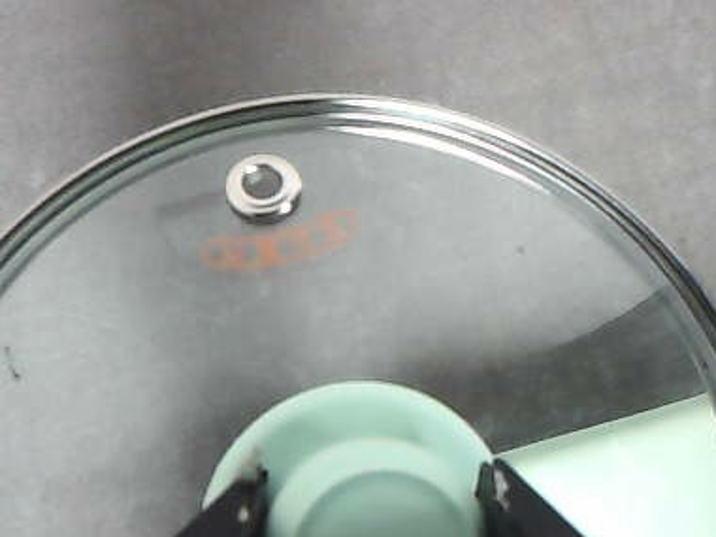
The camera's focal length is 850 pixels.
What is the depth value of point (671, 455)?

0.295 m

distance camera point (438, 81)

0.417 m

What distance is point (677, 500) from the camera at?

0.291 m

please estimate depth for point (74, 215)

0.168 m

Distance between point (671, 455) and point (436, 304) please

0.130 m

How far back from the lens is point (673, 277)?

0.168 m

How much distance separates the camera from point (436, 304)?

0.391 m

